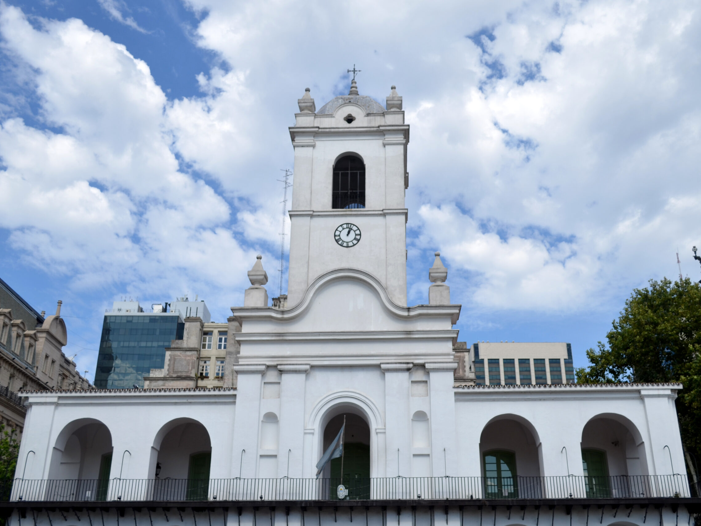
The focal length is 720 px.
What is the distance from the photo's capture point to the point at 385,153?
33.3 m

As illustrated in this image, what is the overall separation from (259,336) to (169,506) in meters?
7.24

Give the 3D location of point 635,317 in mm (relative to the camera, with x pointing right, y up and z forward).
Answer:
(14085, -2677, 35782)

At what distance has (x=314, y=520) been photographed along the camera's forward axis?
2602 centimetres

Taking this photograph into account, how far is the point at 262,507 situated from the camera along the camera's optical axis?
85.7 ft

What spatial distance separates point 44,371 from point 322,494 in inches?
1202

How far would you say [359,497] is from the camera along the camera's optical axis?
2899 cm

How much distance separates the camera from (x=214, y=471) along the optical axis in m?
27.8

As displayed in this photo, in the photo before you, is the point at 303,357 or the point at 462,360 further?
the point at 462,360

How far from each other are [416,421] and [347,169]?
40.5ft

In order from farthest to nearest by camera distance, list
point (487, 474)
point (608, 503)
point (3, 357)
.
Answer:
1. point (3, 357)
2. point (487, 474)
3. point (608, 503)

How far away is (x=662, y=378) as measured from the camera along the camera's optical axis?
35.0 m

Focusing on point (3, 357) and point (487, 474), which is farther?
point (3, 357)

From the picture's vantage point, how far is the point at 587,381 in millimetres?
37771

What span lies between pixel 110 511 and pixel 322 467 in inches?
314

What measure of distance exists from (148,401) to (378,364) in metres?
9.30

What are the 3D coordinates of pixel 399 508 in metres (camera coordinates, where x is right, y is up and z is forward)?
(1.74, -8.74, 25.81)

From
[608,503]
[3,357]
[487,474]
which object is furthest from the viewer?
[3,357]

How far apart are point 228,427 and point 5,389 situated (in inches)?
877

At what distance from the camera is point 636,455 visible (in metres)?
28.5

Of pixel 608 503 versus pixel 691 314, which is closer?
pixel 608 503

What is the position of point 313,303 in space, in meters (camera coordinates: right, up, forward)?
(-1.55, -1.69, 29.83)

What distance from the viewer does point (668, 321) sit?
34790mm
